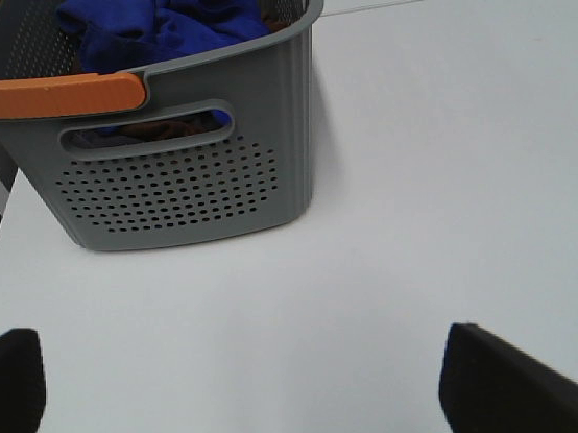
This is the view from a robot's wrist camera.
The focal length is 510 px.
Question: Does the gripper lie to the right of the orange handle at pixel 34,91 in the frame? (yes/no)
Answer: yes

Question: Which horizontal way, in image terms, does the basket at pixel 182,188 need to be moved to align with the gripper?
Answer: right

Question: In the image, should the basket at pixel 182,188 move up or down to reach the orange handle at pixel 34,91?
Answer: up

